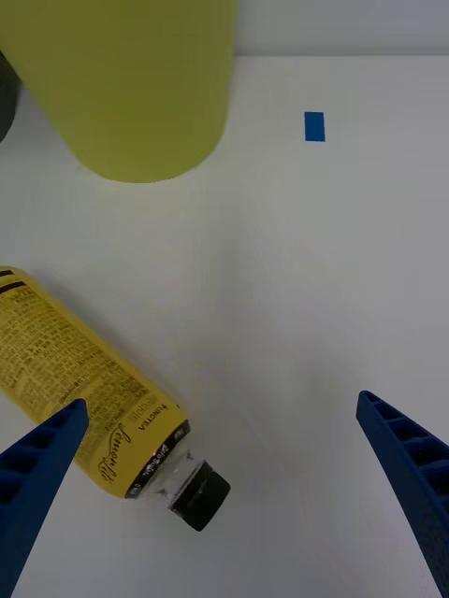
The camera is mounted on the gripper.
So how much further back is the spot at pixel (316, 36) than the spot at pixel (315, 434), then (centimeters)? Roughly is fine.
13
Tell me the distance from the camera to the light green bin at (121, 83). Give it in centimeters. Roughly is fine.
23
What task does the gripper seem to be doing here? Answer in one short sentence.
It seems to be getting ready to pick up the yellow bottle lying on the white surface.
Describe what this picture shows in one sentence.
Two blue gripper fingers reach over a white surface where a yellow-labelled bottle with a black cap lies on its side, with a yellow-green container and a small blue rectangle further back.
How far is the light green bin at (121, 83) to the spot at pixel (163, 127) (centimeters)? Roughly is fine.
5
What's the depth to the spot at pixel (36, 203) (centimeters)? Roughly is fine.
32
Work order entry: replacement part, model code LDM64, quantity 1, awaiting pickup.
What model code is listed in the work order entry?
LDM64
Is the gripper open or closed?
It is open.
